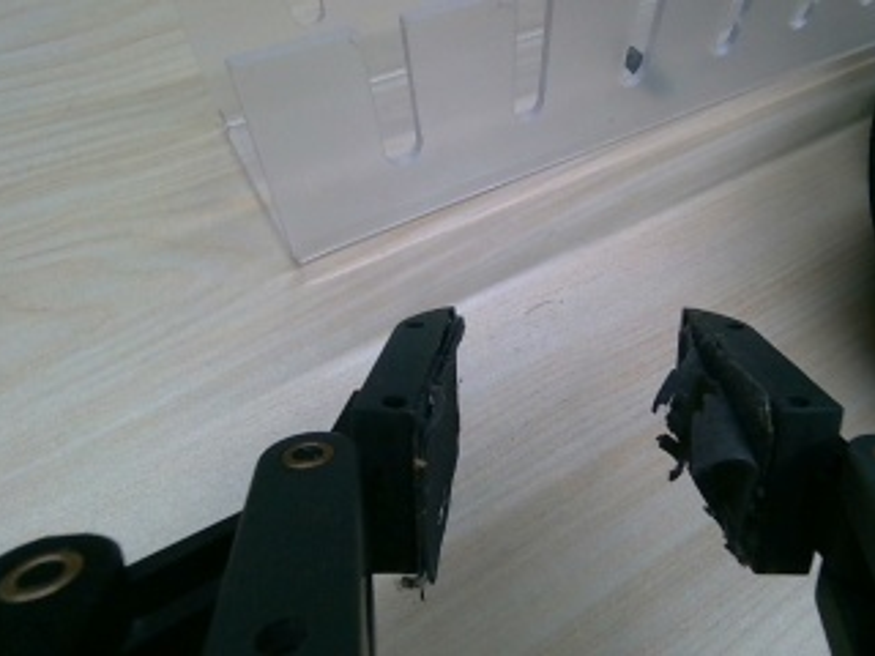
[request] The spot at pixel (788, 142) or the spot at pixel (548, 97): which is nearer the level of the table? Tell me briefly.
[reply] The spot at pixel (788, 142) is lower.
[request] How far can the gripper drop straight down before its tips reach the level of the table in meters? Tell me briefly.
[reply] The tips are 0.049 m up.
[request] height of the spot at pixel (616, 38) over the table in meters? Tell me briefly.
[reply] Its height is 0.046 m.
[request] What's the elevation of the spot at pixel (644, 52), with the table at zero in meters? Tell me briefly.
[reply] It's 0.039 m up.
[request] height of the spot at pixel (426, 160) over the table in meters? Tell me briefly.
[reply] Its height is 0.025 m.
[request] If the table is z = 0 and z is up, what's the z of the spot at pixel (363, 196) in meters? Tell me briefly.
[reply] Its height is 0.020 m.
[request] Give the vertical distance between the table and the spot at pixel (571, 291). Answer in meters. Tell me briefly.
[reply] It's 0.000 m up.
